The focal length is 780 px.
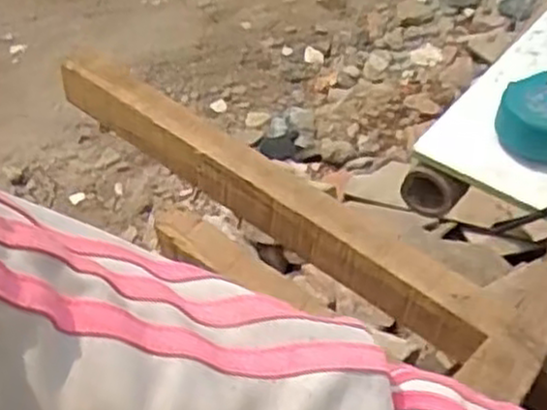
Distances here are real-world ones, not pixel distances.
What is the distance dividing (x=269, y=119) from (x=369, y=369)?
187.3 centimetres

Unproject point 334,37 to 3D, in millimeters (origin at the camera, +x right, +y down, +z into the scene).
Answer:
(196, -539, 2490)

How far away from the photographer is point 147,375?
24.4cm

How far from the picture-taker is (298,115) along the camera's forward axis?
2.146 metres

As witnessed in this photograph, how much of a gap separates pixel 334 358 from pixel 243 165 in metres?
0.434

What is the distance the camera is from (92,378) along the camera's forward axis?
0.236m

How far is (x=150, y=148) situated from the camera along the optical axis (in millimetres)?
779

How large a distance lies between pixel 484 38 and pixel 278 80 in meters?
0.667

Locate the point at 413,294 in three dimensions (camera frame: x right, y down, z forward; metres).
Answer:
(0.115, 0.073, 0.633)

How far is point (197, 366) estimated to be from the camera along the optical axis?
25.7 cm

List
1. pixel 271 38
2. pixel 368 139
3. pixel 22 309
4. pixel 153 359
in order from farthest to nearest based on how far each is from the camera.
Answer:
pixel 271 38, pixel 368 139, pixel 153 359, pixel 22 309

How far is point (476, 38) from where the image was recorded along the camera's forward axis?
240.0cm

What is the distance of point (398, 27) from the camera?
242.8 centimetres

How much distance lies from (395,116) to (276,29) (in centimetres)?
48.1

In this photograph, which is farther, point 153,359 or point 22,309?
point 153,359

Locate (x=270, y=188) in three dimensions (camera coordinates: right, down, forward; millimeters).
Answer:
(-3, -15, 694)

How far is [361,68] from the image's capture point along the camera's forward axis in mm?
2355

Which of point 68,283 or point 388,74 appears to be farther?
point 388,74

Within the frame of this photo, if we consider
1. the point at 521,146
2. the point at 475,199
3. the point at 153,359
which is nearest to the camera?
the point at 153,359

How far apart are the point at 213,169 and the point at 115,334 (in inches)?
19.23

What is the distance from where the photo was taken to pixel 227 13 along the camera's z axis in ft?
8.039

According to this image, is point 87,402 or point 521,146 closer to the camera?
point 87,402

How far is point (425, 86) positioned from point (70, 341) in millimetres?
2143
